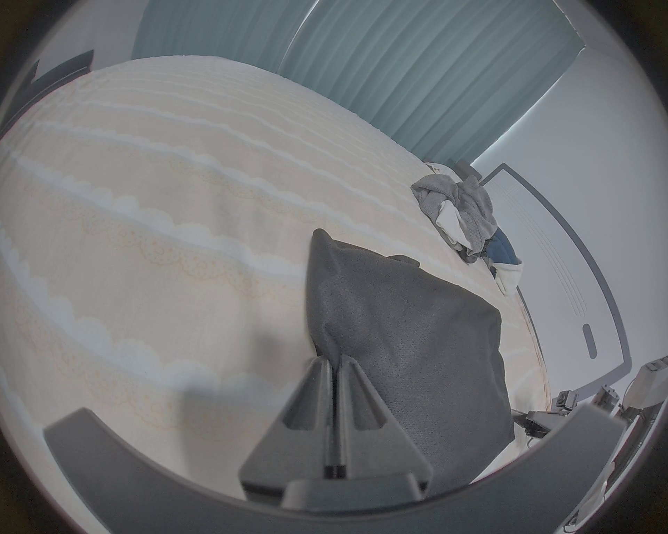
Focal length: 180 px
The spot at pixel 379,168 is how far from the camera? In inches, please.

Roughly 14.0in from the viewpoint.

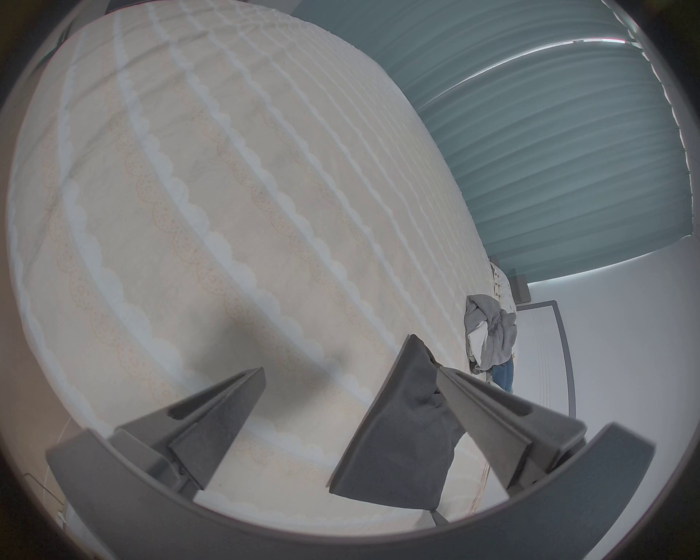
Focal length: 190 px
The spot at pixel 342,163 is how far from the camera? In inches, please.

Roughly 9.5in from the viewpoint.

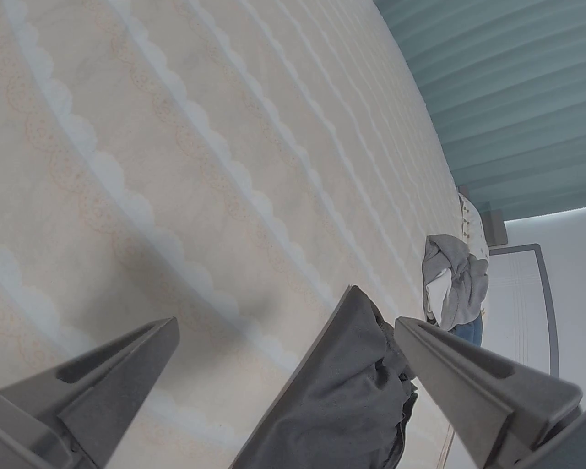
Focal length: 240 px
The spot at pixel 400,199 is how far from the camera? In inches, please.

Roughly 16.9in from the viewpoint.

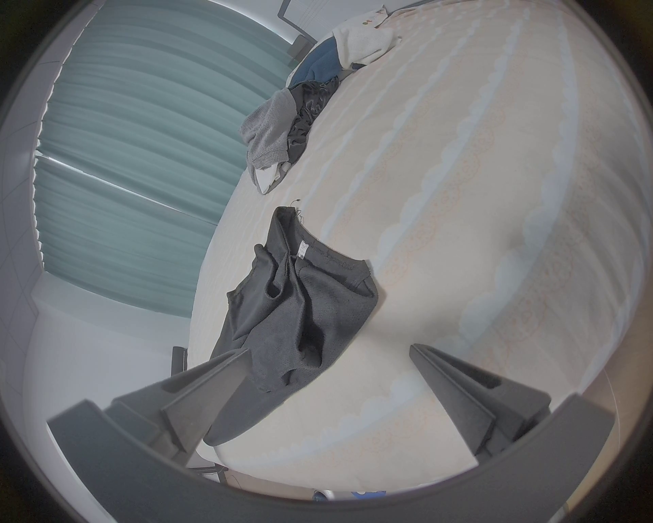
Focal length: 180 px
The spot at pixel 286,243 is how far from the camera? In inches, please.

Roughly 8.6in from the viewpoint.

